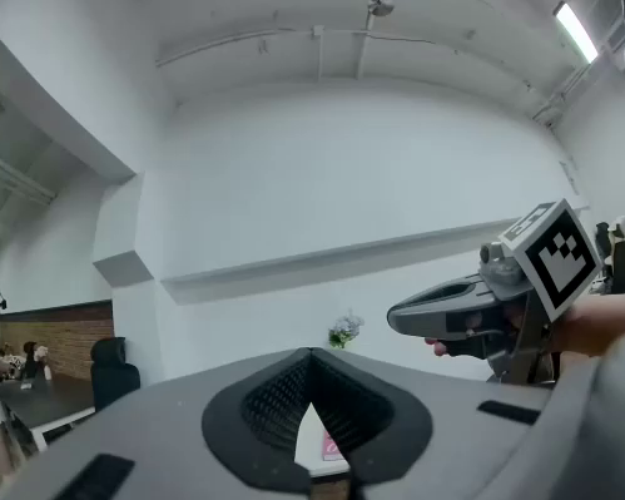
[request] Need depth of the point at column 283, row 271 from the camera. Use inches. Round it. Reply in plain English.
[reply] I'd say 42 in.
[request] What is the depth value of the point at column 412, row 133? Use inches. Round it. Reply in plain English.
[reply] Depth: 45 in.
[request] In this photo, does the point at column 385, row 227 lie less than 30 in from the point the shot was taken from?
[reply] No
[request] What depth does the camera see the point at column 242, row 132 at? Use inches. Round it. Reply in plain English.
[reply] Roughly 45 in from the viewpoint.
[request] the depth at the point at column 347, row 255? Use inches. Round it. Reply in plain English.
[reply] Looks like 43 in.
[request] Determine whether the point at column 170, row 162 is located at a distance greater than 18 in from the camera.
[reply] Yes
